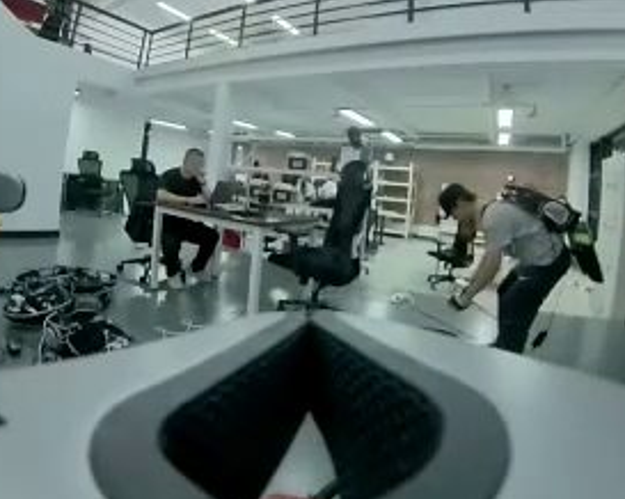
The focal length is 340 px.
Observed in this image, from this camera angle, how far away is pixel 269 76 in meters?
4.176

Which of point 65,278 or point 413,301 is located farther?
point 413,301

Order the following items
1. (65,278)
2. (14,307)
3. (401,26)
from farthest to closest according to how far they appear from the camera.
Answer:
(401,26)
(65,278)
(14,307)

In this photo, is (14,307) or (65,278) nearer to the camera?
(14,307)

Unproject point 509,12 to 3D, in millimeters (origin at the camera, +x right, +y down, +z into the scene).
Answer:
(2001, -2192, 2556)

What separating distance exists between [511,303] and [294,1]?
4.966 m

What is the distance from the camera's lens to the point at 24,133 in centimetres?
319.7

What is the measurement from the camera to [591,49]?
2.329 m

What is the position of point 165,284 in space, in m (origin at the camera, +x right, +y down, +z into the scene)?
(-1.329, 0.369, 3.115)

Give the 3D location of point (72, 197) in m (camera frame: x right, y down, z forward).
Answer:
(-4.659, -0.744, 5.885)

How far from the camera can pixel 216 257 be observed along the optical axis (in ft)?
11.858

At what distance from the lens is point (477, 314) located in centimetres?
303.7

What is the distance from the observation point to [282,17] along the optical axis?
4.350 m

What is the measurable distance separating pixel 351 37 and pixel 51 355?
3.982 m

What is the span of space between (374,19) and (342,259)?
10.354ft

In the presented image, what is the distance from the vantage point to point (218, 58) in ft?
14.708

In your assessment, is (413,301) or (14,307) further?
(413,301)

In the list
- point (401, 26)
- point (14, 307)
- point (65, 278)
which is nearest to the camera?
point (14, 307)

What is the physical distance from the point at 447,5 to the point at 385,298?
328.1 cm

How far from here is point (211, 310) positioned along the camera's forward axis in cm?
276.5

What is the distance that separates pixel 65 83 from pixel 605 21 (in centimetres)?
623.6

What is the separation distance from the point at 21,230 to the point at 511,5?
246.89 inches

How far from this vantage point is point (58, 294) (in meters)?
2.093
